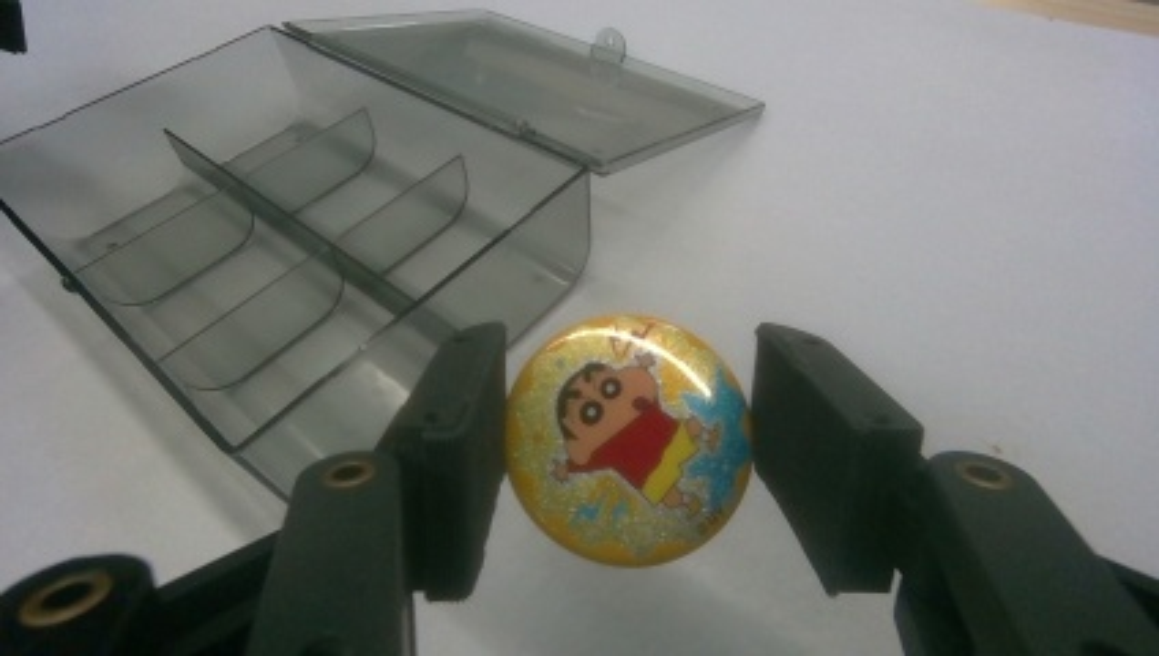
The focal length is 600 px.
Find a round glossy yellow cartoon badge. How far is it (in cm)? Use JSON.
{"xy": [630, 457], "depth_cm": 8.6}
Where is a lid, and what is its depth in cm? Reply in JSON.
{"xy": [556, 88], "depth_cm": 29.6}
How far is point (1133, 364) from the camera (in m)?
0.180
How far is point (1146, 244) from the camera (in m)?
0.211
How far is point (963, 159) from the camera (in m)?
0.246
